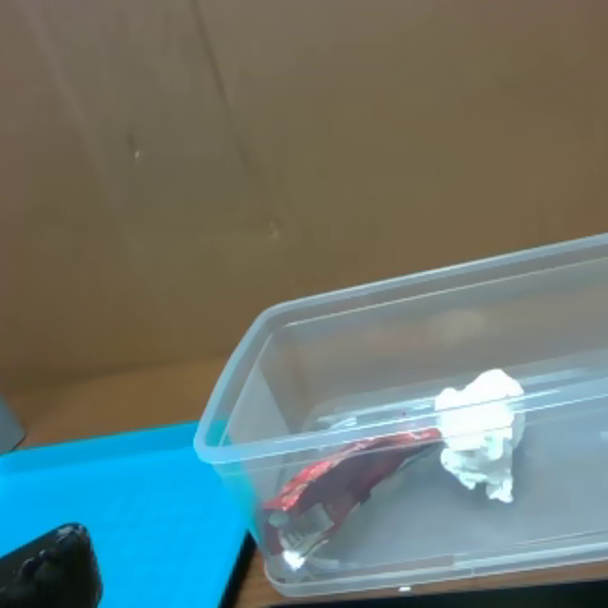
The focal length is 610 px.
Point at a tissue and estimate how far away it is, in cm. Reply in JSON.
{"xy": [479, 425], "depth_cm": 27.6}
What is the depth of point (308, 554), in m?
0.332
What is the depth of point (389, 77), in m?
0.534
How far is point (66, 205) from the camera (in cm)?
60.4
